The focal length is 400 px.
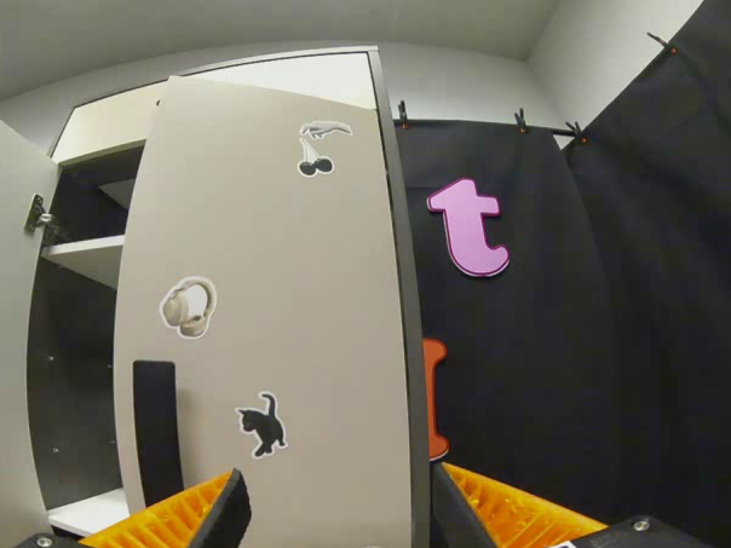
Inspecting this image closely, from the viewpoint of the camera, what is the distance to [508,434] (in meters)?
0.73

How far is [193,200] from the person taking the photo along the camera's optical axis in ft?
1.19

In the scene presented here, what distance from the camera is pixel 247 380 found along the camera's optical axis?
1.029 ft

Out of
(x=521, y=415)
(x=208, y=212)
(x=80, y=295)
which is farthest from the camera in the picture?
(x=521, y=415)

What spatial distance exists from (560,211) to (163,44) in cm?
221.3

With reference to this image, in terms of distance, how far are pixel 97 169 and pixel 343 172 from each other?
446 mm

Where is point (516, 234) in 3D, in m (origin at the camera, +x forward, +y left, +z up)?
(0.895, -0.370, 0.113)

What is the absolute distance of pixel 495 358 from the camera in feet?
2.60

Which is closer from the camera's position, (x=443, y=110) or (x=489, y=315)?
(x=489, y=315)

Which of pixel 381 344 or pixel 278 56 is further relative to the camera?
pixel 278 56

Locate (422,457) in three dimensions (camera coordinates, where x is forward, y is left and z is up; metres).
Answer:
(0.318, -0.056, -0.191)

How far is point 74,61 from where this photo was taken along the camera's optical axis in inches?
59.53

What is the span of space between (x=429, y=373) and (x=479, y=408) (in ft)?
0.48

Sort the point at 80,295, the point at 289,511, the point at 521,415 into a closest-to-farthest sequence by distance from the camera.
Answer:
1. the point at 289,511
2. the point at 80,295
3. the point at 521,415

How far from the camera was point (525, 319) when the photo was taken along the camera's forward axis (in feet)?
2.69

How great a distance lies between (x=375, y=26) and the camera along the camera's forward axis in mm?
1705

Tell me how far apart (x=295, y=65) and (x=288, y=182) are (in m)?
0.32

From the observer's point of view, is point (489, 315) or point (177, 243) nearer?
point (177, 243)

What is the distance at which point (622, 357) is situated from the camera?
765 millimetres

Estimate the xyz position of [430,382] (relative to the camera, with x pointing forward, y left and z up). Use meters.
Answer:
(0.774, -0.139, -0.256)

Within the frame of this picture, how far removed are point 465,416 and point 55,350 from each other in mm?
788

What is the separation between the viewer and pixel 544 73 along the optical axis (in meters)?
1.72

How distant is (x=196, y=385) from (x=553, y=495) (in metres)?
0.82
